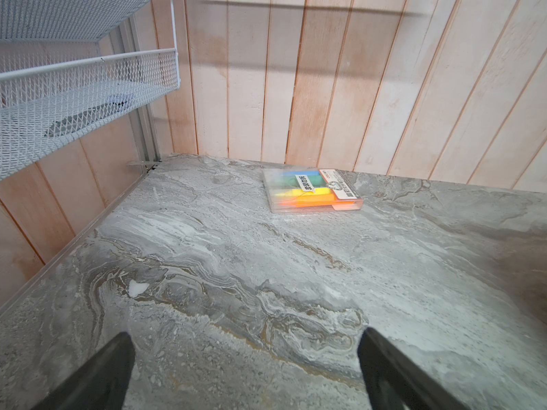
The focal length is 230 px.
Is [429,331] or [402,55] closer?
[429,331]

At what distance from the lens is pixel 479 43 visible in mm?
386

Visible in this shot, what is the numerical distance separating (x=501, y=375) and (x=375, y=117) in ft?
1.182

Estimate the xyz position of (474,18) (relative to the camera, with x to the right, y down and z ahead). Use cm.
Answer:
(28.1, -24.7, 37.2)

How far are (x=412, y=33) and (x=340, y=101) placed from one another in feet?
0.403

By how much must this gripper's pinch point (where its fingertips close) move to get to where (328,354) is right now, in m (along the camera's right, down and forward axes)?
(0.058, 0.064, 0.106)

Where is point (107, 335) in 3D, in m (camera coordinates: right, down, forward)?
(-0.145, 0.107, 0.182)

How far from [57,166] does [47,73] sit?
0.718 ft

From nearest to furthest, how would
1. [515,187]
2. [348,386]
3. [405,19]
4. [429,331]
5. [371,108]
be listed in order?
[348,386], [429,331], [405,19], [371,108], [515,187]

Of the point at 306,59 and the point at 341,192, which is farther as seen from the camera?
the point at 306,59

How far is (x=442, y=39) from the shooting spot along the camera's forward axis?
1.257ft

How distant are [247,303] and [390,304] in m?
0.143

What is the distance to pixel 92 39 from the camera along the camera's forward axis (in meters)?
0.287

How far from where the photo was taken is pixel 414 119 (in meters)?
0.440

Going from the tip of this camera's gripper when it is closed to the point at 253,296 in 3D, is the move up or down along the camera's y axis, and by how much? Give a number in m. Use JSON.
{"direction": "down", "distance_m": 0.034}

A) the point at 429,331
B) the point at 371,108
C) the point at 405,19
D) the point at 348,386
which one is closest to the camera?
the point at 348,386

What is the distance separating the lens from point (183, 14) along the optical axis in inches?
14.47

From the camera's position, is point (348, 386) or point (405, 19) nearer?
point (348, 386)

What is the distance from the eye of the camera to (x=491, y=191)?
0.445 meters

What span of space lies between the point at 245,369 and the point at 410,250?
241 mm

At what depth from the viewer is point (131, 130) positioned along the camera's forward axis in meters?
0.426

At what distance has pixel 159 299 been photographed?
21.4cm

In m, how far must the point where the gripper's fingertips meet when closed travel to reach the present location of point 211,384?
0.112

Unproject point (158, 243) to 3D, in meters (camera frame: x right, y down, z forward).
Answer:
(-0.144, 0.045, 0.270)

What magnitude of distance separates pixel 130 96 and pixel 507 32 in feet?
1.713

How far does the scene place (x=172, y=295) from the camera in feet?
0.718

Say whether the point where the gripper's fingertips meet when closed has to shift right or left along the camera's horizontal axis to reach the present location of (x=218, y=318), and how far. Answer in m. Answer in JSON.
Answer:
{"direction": "left", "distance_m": 0.039}
